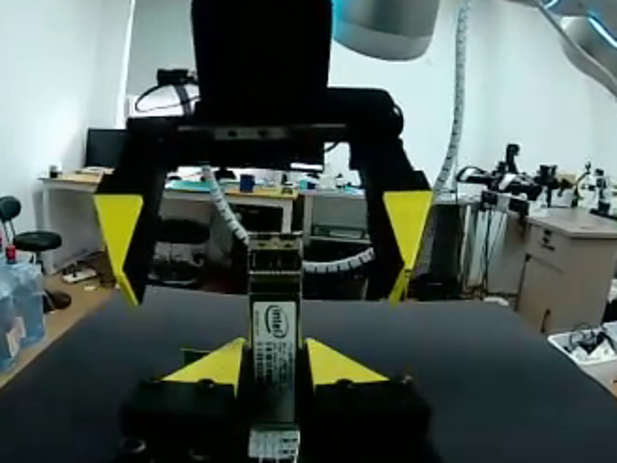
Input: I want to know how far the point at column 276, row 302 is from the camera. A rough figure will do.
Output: 12 cm
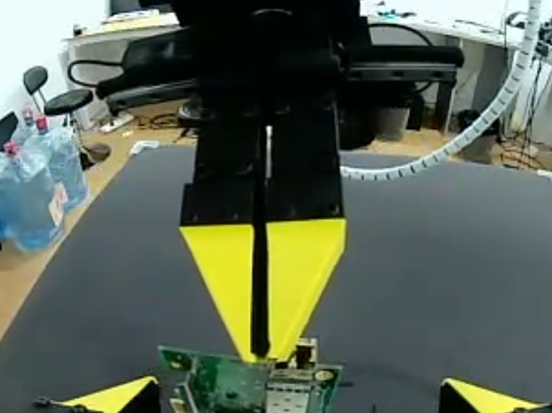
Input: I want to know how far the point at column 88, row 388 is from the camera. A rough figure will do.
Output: 26 cm
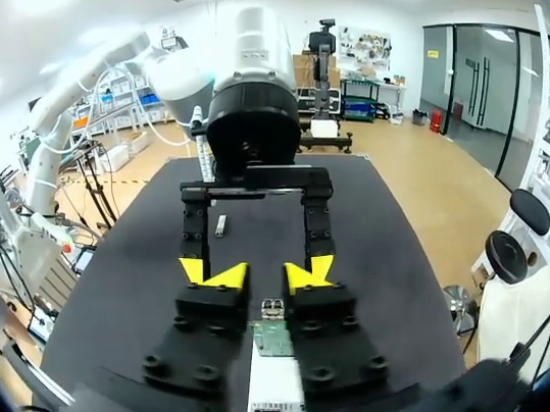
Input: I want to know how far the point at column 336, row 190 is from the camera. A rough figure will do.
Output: 50 cm
